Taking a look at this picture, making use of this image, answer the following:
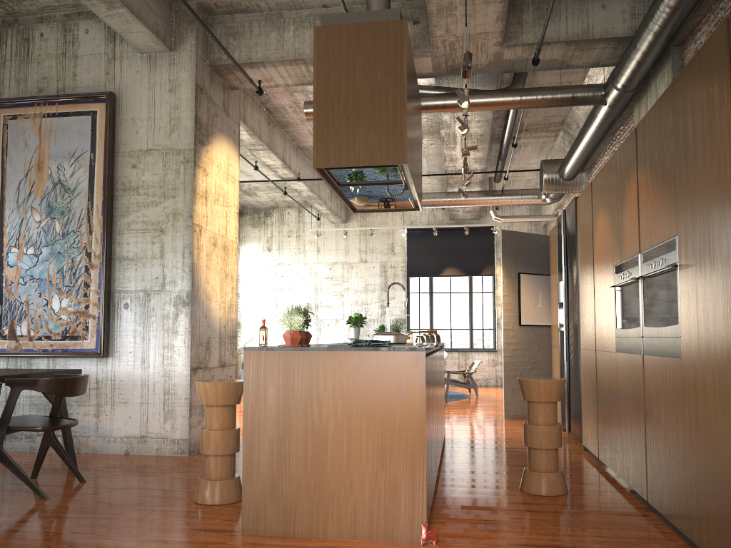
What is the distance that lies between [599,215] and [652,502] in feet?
9.54

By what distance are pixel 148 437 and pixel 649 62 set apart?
6.79m

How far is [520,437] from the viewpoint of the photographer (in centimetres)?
846

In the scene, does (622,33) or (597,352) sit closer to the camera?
(597,352)

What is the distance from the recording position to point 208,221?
25.3 ft

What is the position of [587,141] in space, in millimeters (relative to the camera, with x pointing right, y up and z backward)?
(3283, 2257, -9342)

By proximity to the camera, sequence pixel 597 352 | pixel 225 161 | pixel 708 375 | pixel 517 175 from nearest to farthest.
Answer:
pixel 708 375
pixel 597 352
pixel 225 161
pixel 517 175

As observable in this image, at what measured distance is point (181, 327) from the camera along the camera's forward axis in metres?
7.20

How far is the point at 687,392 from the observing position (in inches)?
155

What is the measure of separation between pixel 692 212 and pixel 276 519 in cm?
328

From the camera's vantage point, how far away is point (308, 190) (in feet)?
47.1

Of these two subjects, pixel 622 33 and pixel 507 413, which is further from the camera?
pixel 507 413

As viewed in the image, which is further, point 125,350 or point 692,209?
point 125,350

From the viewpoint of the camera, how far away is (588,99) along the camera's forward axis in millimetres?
7846

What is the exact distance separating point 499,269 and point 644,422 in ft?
42.7

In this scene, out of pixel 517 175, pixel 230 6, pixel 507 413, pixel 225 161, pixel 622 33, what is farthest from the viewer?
pixel 517 175

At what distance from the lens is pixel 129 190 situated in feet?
24.3

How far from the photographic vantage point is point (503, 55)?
24.6ft

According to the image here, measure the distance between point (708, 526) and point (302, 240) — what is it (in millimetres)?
15765

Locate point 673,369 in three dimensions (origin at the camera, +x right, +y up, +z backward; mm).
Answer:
(2044, -497, -4198)

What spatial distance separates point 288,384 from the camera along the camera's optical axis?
169 inches

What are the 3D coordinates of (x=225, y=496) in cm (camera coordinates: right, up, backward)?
(-111, -161, -504)

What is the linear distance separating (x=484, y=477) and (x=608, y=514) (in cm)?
143
